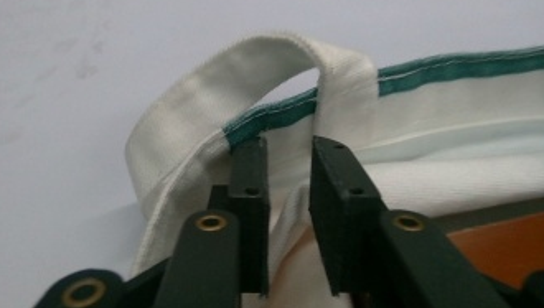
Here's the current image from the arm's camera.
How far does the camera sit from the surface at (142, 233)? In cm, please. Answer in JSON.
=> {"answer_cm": 15.3}
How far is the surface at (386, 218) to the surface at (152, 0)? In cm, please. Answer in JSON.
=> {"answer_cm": 23.8}
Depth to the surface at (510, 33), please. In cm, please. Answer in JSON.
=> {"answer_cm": 25.8}
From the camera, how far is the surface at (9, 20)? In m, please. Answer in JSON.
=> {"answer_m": 0.223}
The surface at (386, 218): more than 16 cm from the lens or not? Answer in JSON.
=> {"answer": false}
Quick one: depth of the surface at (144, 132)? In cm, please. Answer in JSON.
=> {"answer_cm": 12.4}
